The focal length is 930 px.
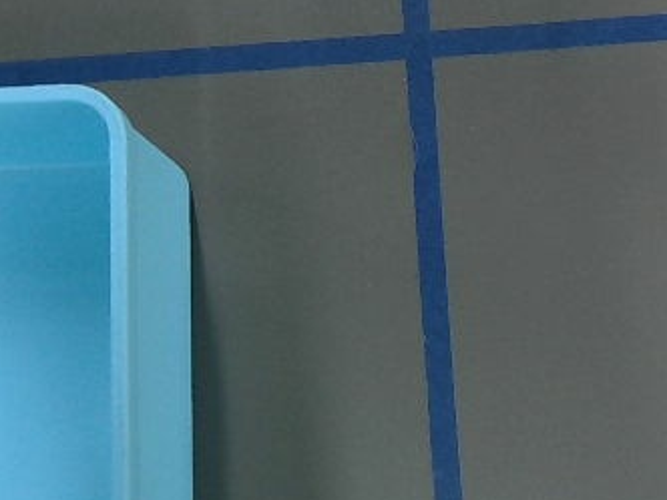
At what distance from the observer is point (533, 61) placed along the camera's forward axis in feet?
1.139

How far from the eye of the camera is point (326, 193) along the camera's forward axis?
0.355 m

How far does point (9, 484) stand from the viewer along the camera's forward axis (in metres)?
0.362

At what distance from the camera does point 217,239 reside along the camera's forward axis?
0.359m

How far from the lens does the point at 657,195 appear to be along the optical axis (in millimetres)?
343

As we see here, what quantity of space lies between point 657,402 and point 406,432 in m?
0.095

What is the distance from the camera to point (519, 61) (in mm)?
348

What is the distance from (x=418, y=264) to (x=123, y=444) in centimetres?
14.0

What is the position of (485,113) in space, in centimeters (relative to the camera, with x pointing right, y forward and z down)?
(5.8, 34.9, -5.2)

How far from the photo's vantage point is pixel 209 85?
359 mm

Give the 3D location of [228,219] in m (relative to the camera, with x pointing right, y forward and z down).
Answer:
(-0.040, 0.358, -0.012)

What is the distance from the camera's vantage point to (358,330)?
1.160 ft

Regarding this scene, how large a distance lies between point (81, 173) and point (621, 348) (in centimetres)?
21.5

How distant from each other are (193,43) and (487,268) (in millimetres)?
142

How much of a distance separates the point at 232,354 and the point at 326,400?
40mm

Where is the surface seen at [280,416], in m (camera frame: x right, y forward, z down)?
(-0.020, 0.356, 0.063)

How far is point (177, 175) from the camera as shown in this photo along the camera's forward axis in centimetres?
33.3

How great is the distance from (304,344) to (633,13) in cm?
17.9
